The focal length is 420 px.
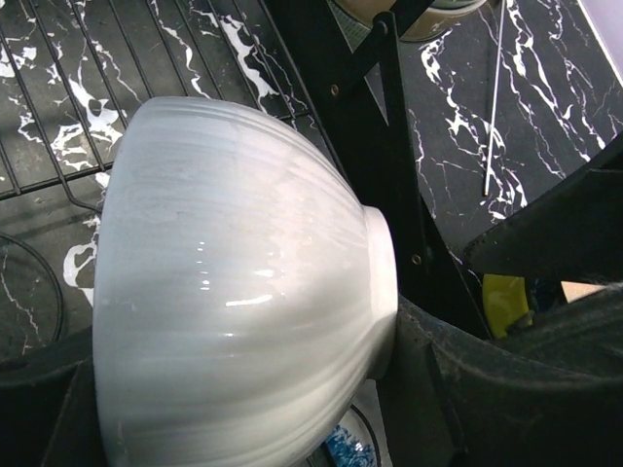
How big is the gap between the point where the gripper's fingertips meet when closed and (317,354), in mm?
63

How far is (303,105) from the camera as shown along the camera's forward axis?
0.27 meters

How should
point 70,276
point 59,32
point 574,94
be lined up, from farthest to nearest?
1. point 574,94
2. point 59,32
3. point 70,276

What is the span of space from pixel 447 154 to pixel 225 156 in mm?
263

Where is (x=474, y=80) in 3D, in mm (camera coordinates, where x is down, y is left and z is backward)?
(-126, -133, -355)

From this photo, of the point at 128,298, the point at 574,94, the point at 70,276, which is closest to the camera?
the point at 128,298

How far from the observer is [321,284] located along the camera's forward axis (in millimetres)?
89

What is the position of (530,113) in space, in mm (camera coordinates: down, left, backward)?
(-104, -188, -376)

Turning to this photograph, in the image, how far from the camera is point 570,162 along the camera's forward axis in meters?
0.38

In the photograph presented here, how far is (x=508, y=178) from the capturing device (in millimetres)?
343

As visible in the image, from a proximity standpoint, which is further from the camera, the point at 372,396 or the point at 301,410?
the point at 372,396

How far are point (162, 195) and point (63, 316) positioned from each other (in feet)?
0.47

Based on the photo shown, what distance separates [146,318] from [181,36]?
8.86 inches

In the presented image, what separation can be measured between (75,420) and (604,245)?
208mm

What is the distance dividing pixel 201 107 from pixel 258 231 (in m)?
0.04

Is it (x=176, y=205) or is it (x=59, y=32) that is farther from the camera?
(x=59, y=32)

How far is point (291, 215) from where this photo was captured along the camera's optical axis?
0.293ft

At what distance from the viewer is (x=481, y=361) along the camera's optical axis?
7.8 cm

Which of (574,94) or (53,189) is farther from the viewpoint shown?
(574,94)

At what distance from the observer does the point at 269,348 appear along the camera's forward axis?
7.9 cm

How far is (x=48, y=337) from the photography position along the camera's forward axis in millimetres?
179

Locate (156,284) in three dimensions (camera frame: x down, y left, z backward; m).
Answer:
(0.009, 0.028, -0.073)

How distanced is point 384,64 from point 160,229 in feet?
0.53

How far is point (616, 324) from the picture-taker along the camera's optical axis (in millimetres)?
112

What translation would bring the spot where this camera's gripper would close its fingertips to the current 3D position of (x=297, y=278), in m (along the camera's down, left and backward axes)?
(-0.010, -0.011, 0.064)

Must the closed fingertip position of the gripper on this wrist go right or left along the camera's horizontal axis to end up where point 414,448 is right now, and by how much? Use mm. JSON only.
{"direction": "right", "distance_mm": 37}

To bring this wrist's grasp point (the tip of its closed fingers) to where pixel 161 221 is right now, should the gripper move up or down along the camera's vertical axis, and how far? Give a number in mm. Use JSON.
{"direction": "up", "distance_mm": 21}
